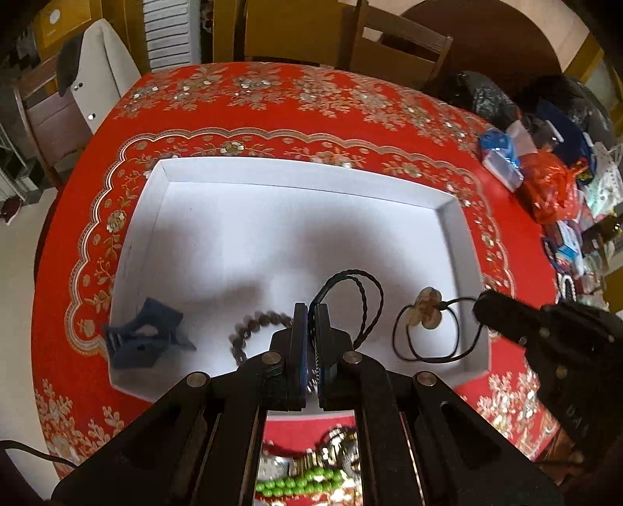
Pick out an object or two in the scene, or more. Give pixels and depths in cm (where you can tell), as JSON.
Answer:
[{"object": "shallow white cardboard tray", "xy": [304, 179], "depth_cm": 23.2}, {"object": "pale flat flower-shaped pendant", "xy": [426, 308]}]

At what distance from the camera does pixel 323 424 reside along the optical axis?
0.162 m

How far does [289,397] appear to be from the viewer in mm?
67

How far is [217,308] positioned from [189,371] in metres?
0.058

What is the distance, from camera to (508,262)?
27.8cm

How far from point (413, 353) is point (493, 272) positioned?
18.4cm

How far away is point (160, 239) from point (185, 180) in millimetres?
68

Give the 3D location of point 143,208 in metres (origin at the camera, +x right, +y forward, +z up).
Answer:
(-0.148, 0.175, 0.041)

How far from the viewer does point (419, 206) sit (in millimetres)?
269

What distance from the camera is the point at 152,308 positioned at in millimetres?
119

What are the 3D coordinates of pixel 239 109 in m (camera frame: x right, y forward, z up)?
(-0.098, 0.284, 0.206)

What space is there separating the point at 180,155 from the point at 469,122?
0.648m

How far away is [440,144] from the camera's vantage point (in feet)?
1.150

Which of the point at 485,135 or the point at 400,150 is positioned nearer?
the point at 400,150

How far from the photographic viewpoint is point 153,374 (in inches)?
5.82

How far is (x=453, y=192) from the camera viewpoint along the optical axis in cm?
30.2

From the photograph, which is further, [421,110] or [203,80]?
[421,110]

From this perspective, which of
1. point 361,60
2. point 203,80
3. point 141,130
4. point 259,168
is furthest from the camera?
point 361,60
